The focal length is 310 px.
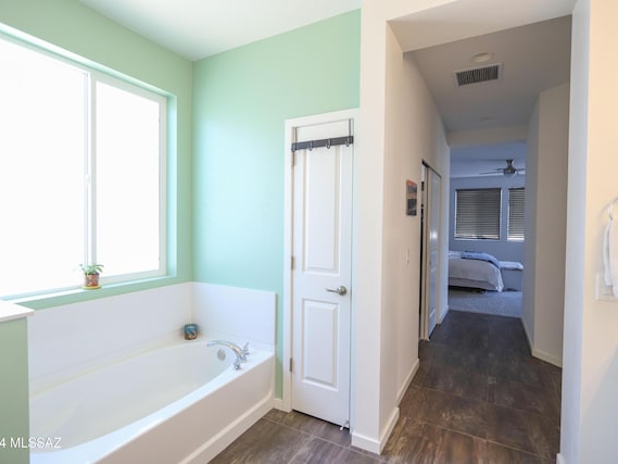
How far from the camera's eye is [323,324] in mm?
2219

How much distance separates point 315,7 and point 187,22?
929 mm

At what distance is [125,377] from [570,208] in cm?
301

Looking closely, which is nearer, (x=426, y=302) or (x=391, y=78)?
(x=391, y=78)

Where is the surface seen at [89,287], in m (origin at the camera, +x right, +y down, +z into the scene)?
(-1.51, 0.38, 2.20)

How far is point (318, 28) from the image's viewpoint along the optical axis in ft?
7.21

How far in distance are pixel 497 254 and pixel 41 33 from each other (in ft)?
29.2

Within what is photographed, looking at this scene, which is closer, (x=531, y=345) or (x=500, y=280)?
(x=531, y=345)

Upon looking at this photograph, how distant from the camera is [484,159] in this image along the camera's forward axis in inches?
236

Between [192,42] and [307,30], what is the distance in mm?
957

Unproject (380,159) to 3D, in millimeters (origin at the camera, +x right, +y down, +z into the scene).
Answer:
(421, -426, 1829)

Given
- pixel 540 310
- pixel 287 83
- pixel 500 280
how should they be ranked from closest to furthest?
pixel 287 83 < pixel 540 310 < pixel 500 280

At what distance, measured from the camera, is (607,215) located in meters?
1.36

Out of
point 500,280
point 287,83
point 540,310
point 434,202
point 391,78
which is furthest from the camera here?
point 500,280

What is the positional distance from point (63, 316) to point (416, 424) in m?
2.47

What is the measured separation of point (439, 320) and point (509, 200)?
16.8 ft

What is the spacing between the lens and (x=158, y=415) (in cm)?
165

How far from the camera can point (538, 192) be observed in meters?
3.29

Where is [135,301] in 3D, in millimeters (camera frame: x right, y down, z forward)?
(-1338, 536, 2444)

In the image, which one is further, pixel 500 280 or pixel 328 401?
pixel 500 280

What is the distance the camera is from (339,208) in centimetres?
215

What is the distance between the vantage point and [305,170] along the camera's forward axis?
2.27m

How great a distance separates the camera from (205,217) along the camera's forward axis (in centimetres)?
278
